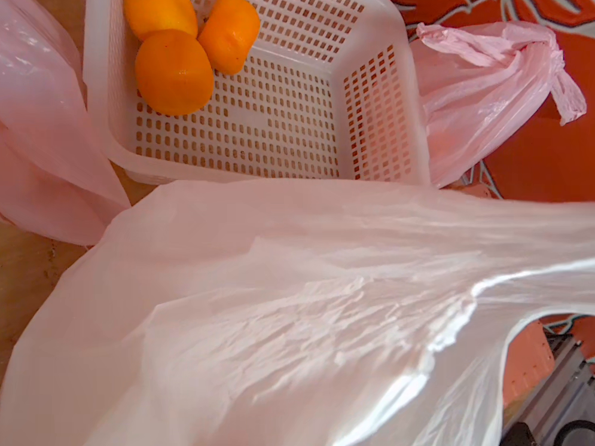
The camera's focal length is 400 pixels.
What's the distance from my viewpoint to the white basket?
[a] 53.4 cm [b] 310.3 cm [c] 96.0 cm [d] 172.6 cm
a
Find the depth of the orange at <171, 67>.
[a] 59.4 cm [b] 94.4 cm [c] 37.4 cm
c
width of the orange at <171, 67>?
[a] 3.6 cm [b] 7.1 cm
b
